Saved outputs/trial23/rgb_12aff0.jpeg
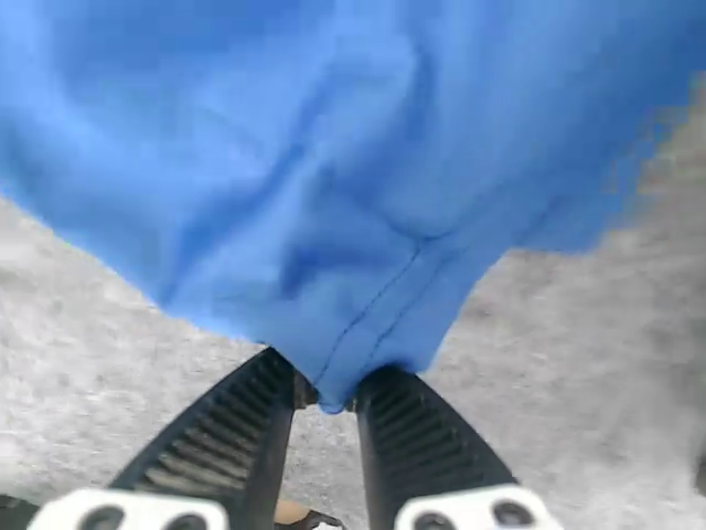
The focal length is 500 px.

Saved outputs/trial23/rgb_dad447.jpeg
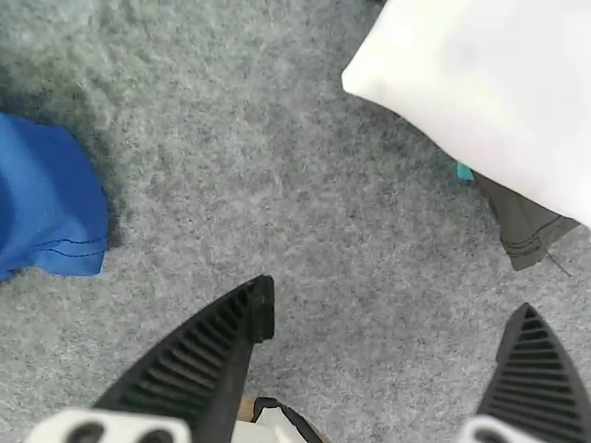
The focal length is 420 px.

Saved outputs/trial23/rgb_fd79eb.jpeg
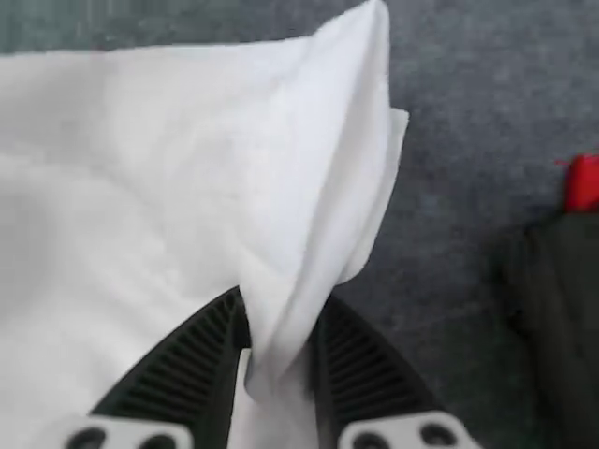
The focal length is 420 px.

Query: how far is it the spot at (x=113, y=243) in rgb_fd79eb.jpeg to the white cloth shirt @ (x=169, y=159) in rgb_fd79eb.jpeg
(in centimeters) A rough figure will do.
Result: Roughly 3 cm
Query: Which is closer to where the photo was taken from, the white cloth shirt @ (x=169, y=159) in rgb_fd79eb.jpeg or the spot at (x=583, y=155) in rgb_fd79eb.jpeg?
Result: The white cloth shirt @ (x=169, y=159) in rgb_fd79eb.jpeg
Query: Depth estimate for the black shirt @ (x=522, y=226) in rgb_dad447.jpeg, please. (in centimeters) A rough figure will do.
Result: Roughly 16 cm
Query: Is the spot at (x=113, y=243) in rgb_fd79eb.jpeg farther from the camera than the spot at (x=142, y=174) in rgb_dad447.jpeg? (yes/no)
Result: No
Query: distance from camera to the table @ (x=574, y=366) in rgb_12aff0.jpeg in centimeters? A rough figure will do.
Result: Roughly 17 cm
